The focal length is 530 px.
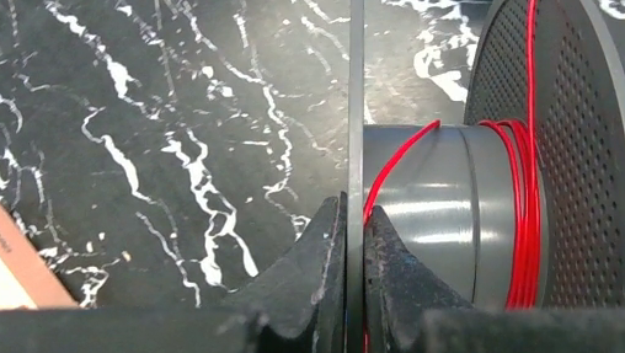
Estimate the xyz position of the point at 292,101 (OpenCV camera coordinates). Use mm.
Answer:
(-14, -56, 396)

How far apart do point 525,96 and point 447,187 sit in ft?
0.13

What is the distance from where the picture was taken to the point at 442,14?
0.39 meters

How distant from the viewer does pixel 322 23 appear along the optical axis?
39.7cm

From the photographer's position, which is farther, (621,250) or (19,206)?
(19,206)

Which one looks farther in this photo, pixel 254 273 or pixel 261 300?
pixel 254 273

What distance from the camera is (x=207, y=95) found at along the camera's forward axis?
40.5cm

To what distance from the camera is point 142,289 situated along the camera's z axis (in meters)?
0.40

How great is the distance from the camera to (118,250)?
40.5 cm

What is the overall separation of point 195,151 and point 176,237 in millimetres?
64

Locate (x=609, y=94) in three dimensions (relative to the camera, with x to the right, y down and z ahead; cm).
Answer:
(7.2, -2.0, 12.1)

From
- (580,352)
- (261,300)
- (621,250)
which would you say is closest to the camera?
(580,352)

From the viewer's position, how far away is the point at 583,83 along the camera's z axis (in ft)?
0.44

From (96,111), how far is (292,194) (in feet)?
0.53

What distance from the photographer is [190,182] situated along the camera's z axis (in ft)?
1.32

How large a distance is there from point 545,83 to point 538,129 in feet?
0.05

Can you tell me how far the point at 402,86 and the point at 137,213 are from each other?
21.6 centimetres

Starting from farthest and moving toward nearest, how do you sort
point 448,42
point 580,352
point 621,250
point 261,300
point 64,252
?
1. point 64,252
2. point 448,42
3. point 621,250
4. point 261,300
5. point 580,352

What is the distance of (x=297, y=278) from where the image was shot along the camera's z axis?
0.292 ft

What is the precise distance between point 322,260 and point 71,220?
1.183 ft

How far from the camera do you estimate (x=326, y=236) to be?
0.11m

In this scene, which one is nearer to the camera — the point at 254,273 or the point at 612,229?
the point at 612,229

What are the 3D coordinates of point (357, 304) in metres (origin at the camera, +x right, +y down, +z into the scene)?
(0.010, 0.026, 0.111)
